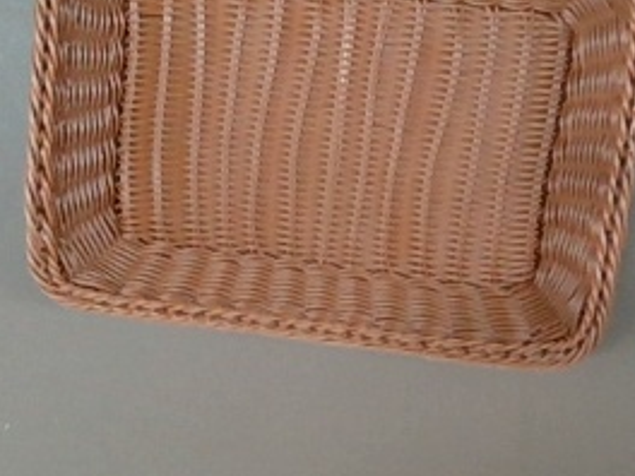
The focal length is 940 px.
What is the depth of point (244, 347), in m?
0.621
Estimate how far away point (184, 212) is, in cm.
60.0
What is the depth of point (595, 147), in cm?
55.2
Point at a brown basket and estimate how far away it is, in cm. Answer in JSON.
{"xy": [330, 123], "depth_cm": 58.8}
